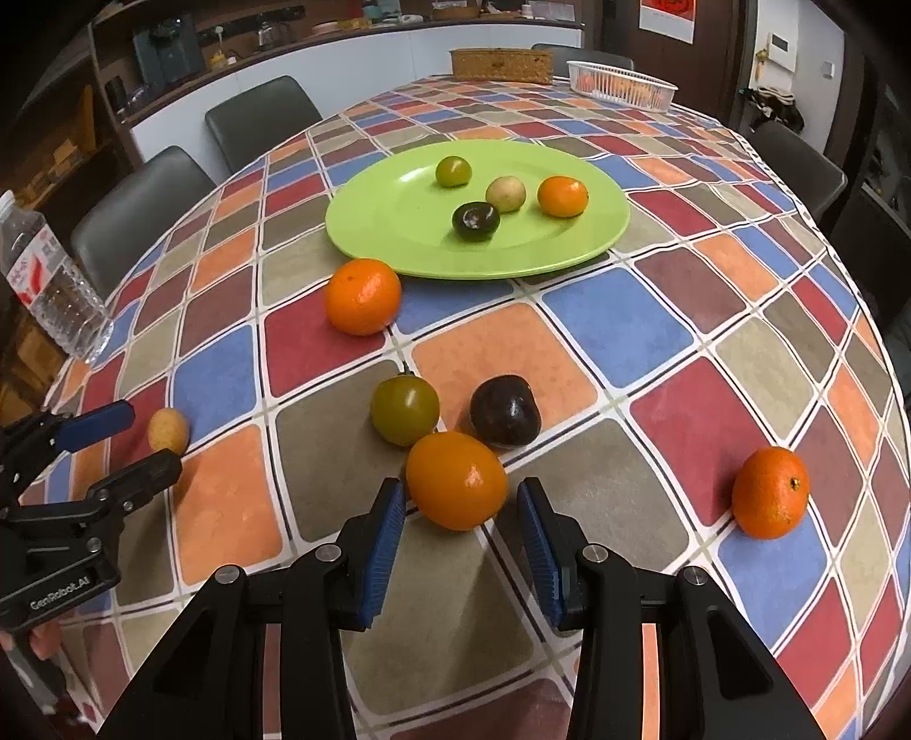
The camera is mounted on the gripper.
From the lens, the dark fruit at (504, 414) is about 5.0 inches away.
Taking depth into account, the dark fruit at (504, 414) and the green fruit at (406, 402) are 1.5 inches apart.
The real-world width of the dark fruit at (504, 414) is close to 1.0 inches.
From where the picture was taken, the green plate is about 9.3 inches away.
